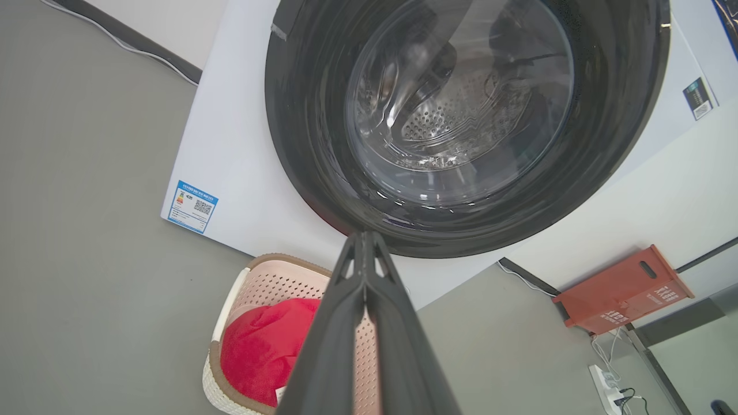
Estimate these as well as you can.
Depth of point (504, 202) from the viewer?
Answer:
0.428 metres
Is point (142, 213) more than 0.2 metres from where the picture was taken?
Answer:
yep
Distance of point (262, 276) from the lens?
Answer:
0.447 metres
what depth is point (86, 298) at
Answer:
0.353 metres
What's the distance between point (86, 298) and point (573, 127)?
Answer:
0.685 metres
